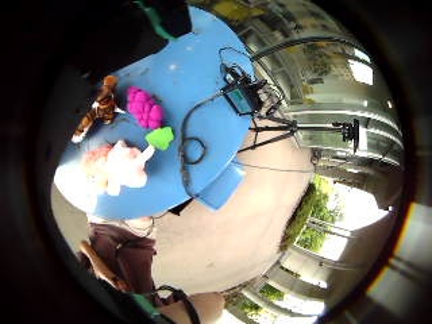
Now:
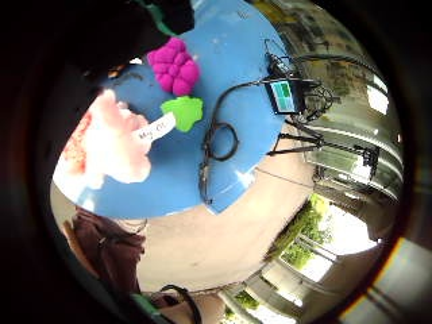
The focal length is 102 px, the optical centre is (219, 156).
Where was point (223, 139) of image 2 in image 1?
[192, 149]
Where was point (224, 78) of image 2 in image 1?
[185, 103]
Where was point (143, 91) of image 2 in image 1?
[132, 129]
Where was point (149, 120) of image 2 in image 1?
[140, 149]
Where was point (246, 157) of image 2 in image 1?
[216, 157]
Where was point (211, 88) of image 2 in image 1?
[176, 114]
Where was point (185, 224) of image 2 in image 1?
[193, 227]
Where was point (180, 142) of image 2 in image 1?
[163, 157]
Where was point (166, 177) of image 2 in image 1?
[159, 182]
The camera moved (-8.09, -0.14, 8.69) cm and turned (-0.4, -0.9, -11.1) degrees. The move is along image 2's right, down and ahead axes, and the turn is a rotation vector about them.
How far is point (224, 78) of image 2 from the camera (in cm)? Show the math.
In image 1: (185, 103)
Lens distortion: too large to triangulate
Depth by eye ≈ 20.4 cm
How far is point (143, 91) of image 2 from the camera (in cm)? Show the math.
In image 1: (132, 129)
Lens distortion: too large to triangulate
Depth by eye ≈ 13.3 cm
